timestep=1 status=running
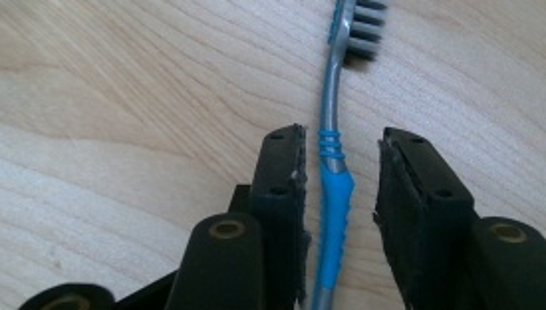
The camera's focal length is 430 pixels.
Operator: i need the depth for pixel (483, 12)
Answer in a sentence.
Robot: It's roughly 15.5 centimeters from the lens.
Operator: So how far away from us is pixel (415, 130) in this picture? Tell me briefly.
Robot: Estimated at 15.3 centimeters.
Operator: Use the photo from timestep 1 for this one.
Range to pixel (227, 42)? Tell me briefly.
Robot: Estimated at 15.5 centimeters.
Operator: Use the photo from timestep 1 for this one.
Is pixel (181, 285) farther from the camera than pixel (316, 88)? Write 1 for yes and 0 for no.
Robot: 0
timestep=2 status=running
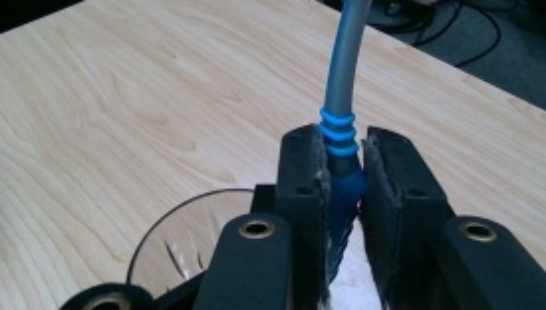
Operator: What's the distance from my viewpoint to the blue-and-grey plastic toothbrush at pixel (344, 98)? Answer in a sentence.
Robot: I'd say 9.2 centimeters.
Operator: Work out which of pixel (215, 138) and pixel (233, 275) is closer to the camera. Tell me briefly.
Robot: pixel (233, 275)
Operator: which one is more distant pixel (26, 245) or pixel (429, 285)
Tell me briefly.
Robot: Farther: pixel (26, 245)
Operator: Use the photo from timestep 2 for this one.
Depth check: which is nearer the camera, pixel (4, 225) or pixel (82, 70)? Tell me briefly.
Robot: Going with pixel (4, 225).
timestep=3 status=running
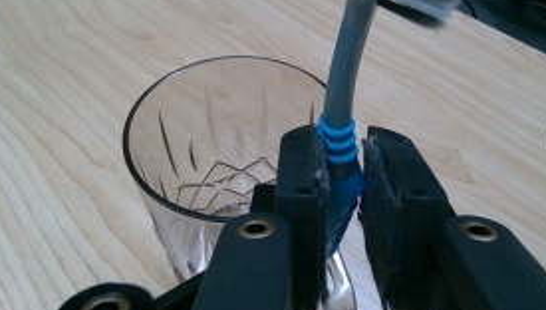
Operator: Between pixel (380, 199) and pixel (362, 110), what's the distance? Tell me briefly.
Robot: Close to 22.4 centimeters.
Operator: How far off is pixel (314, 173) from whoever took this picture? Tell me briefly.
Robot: Around 8.4 centimeters.
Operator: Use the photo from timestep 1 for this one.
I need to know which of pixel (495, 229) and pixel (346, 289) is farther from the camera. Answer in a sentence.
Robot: Pixel (346, 289) sits farther back.
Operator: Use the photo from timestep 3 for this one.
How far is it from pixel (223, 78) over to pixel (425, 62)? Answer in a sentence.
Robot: My estimate is 21.8 centimeters.
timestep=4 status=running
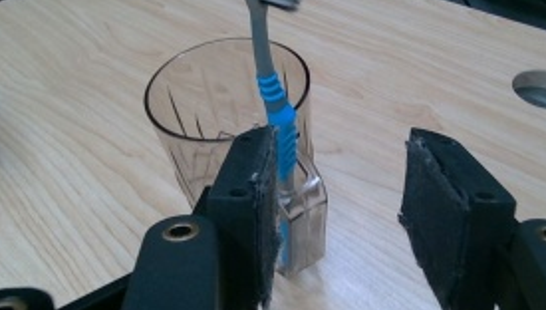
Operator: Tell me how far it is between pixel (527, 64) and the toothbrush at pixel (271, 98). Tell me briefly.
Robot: approx 29.3 centimeters
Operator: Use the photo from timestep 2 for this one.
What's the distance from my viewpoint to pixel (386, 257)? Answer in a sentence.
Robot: I'd say 8.1 centimeters.
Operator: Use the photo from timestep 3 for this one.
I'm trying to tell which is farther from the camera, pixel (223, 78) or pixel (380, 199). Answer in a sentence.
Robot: Pixel (223, 78), it's more distant.
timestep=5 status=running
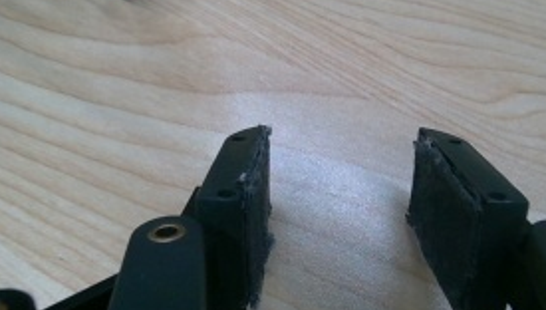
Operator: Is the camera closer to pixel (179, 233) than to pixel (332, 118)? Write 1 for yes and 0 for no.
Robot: 1
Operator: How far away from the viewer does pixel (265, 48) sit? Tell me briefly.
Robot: 14.1 centimeters from the camera.
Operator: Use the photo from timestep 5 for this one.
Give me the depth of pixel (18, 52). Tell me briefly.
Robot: About 15.0 centimeters from the camera.
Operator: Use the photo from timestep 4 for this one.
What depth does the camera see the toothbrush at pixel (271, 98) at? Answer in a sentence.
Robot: The camera is 15.7 centimeters from the toothbrush at pixel (271, 98).
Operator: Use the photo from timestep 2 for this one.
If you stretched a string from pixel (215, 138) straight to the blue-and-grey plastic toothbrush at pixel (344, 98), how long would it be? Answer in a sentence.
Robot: That's roughly 27.5 centimeters.
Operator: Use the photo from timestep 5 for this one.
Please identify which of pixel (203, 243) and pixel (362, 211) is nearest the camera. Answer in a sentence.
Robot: The nearer one is pixel (203, 243).
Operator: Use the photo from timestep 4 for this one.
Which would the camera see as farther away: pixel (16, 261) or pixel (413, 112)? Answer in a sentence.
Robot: Pixel (413, 112) is the farther one.
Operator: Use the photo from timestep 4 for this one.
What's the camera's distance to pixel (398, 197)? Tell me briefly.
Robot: Close to 27.0 centimeters.
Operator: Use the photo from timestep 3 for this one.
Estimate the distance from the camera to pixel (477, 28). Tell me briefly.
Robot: 37.4 centimeters or so.
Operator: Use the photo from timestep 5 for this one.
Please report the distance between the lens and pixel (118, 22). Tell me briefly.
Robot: About 15.3 centimeters from the camera.
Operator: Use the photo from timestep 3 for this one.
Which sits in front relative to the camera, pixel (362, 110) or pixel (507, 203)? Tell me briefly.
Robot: Pixel (507, 203), I think.
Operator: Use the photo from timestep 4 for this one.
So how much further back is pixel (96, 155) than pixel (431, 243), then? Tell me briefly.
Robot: 24.0 centimeters.
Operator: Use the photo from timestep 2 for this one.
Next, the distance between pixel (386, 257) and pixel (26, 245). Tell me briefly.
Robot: Approximately 29.5 centimeters.
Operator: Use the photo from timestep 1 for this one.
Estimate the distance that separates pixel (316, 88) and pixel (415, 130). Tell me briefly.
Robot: Close to 3.9 centimeters.
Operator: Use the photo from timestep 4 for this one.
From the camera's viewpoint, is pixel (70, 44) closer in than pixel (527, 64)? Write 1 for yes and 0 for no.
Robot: 0
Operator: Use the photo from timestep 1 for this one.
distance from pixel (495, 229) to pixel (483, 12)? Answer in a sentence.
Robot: My estimate is 11.6 centimeters.
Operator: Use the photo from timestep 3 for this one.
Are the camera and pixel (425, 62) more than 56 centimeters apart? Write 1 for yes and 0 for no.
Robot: 0
